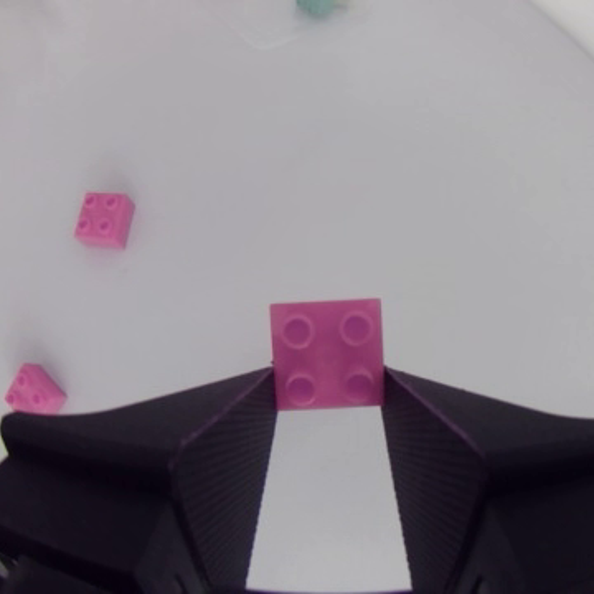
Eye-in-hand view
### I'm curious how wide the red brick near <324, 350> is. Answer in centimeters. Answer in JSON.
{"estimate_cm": 2.9}

